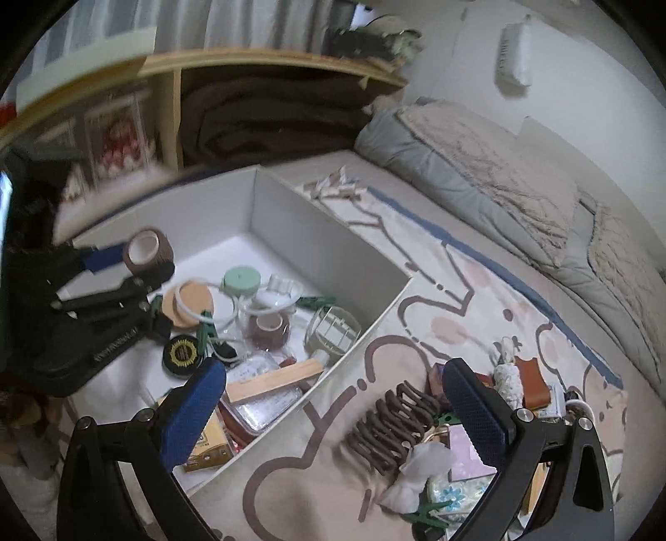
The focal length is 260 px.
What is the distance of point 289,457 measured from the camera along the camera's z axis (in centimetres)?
20.5

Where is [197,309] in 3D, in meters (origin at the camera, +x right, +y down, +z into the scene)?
(-0.159, 0.026, 0.264)

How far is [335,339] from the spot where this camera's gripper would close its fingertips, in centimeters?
16.2

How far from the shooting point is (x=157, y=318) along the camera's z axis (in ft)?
0.728

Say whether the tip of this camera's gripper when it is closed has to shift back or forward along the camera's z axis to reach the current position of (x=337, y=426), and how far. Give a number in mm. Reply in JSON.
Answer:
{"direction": "forward", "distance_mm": 103}

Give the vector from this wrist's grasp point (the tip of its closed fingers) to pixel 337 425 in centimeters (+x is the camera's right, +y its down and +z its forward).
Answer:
(0.1, 10.4, 10.4)

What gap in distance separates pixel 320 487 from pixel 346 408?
91 mm

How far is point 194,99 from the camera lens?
37.1 centimetres

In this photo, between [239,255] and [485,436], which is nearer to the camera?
[485,436]

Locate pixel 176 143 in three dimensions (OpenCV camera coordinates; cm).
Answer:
(-34.0, -30.6, 41.0)

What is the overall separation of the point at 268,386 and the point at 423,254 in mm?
360

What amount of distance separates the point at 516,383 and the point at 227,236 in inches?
18.46

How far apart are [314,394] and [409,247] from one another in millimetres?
324

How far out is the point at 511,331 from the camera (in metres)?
0.370

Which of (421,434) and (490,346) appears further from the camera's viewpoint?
(490,346)

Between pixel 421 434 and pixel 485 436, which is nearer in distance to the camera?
pixel 485 436

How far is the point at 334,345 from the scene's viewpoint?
28.3 cm

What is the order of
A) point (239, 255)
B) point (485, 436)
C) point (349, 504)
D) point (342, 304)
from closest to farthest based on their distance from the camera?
1. point (485, 436)
2. point (349, 504)
3. point (342, 304)
4. point (239, 255)

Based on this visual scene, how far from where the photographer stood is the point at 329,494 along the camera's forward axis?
0.609ft

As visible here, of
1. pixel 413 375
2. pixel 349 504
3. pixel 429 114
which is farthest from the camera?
pixel 429 114

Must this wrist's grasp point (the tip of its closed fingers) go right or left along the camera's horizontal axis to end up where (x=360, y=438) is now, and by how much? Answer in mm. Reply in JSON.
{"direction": "right", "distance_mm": 22}

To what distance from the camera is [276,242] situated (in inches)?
14.53

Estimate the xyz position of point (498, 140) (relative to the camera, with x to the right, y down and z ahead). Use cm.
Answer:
(56.6, -50.7, 65.2)

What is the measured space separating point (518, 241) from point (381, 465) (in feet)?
2.278

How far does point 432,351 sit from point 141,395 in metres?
0.363

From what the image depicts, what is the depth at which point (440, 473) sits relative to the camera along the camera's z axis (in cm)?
17.8

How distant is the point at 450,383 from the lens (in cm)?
9.7
